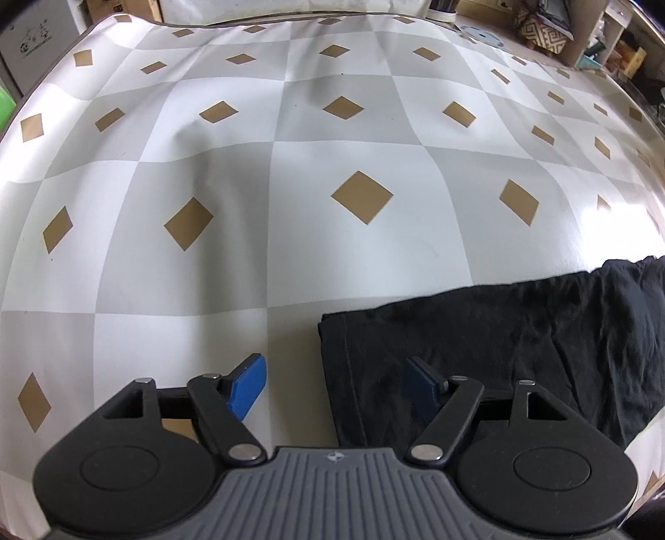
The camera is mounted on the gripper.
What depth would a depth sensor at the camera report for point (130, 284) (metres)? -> Around 0.240m.
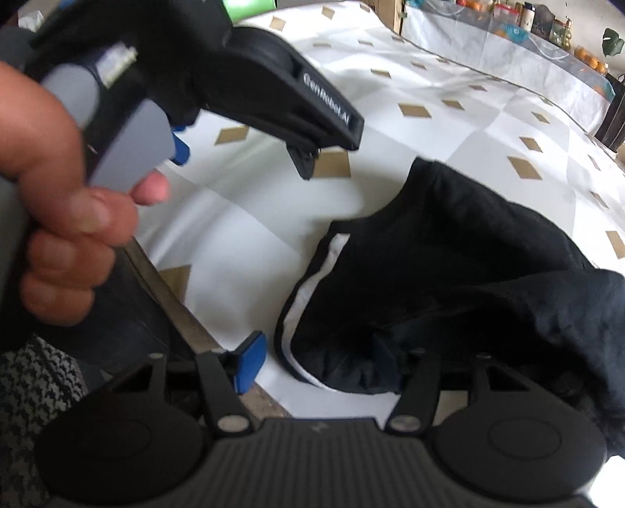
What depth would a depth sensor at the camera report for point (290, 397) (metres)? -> Around 0.156m.
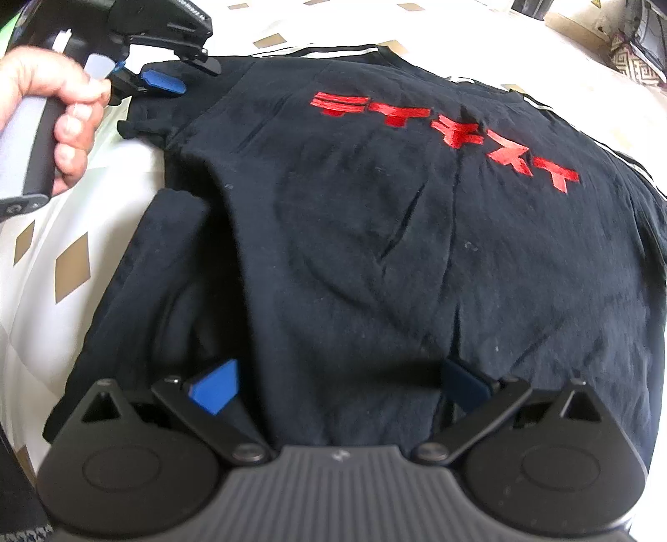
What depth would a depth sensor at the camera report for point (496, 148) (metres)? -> Around 0.189m.
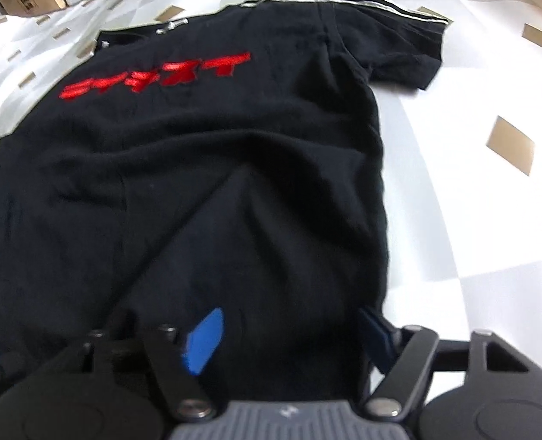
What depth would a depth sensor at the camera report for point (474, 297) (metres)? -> Around 0.162m.
